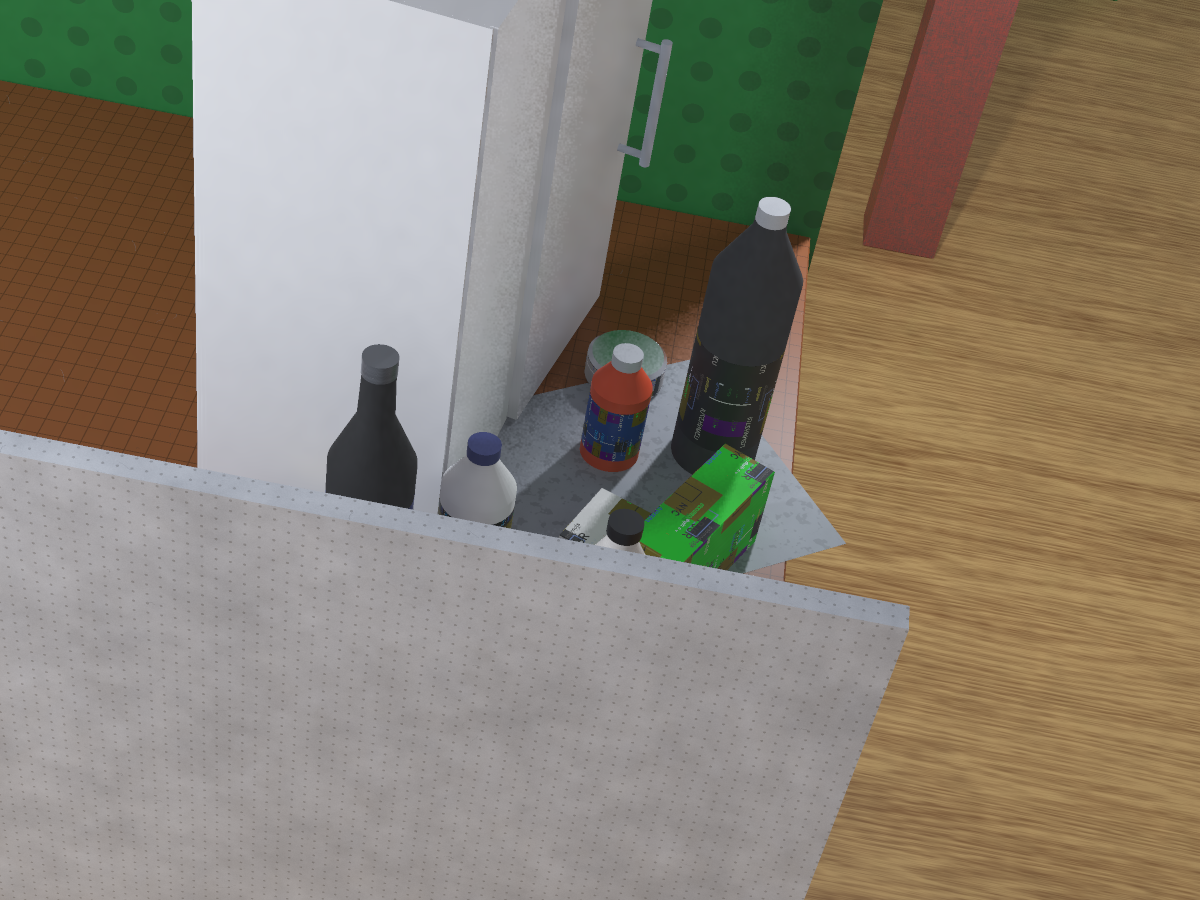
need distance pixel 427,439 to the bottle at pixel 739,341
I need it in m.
0.32 m
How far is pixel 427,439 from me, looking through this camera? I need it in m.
1.62 m
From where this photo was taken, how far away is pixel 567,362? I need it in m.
1.94 m
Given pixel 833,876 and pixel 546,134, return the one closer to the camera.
pixel 546,134
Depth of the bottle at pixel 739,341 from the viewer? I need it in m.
1.72 m
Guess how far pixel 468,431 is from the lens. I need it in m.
1.69 m
